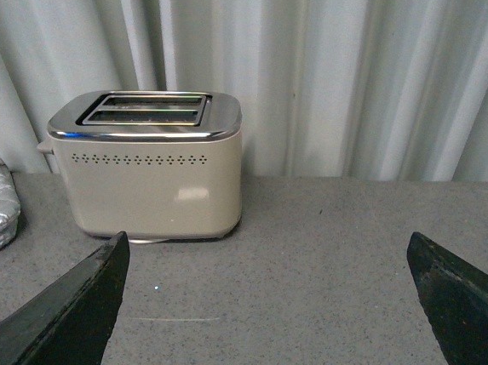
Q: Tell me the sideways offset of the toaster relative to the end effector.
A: left 0.110 m
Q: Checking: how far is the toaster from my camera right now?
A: ~0.425 m
